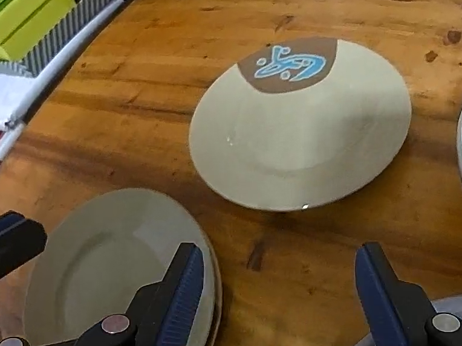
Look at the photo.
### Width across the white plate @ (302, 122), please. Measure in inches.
I'd say 5.8 in.

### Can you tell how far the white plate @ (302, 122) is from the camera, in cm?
Looks like 25.2 cm.

